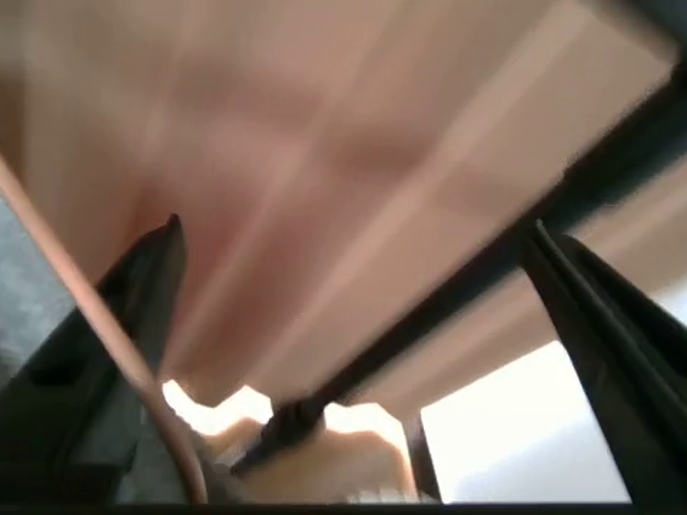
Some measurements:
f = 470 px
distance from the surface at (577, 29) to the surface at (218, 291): 0.62 m
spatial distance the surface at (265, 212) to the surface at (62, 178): 0.25 m
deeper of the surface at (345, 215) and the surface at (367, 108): The surface at (345, 215)
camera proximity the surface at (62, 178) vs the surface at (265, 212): The surface at (62, 178)
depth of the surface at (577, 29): 0.51 m
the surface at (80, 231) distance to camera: 0.58 m
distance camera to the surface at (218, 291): 0.78 m
